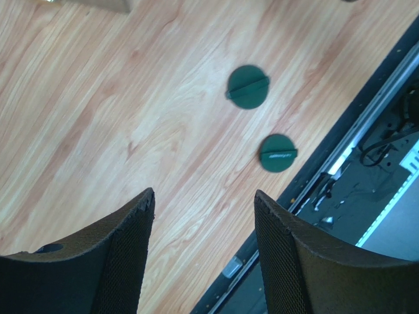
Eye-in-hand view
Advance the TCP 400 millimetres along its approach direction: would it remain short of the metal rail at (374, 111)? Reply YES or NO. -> NO.
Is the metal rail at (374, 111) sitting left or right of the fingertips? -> Easy: right.
